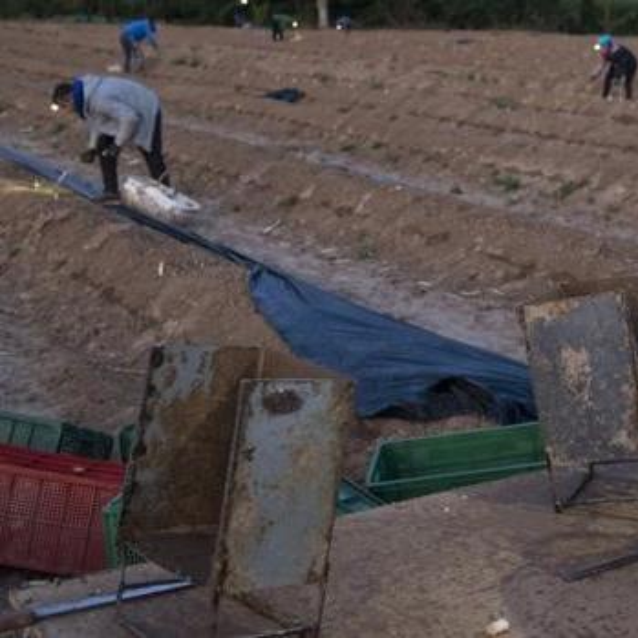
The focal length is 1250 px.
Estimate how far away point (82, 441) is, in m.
6.17
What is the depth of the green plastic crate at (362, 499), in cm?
477.3
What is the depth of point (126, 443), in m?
6.18
